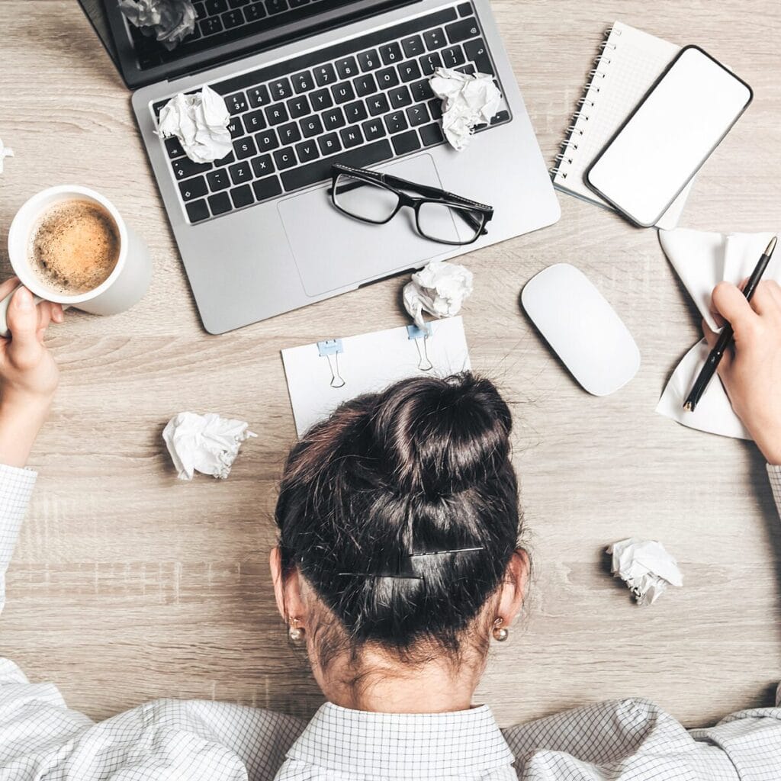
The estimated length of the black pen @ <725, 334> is 15.1 centimetres.
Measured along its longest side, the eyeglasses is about 12.2 centimetres.
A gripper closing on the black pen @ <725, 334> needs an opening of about 0.9 centimetres.
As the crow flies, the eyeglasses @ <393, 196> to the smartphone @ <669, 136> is 22.4 centimetres.
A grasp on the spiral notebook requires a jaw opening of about 11.1 centimetres.
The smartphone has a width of 6.8 centimetres.
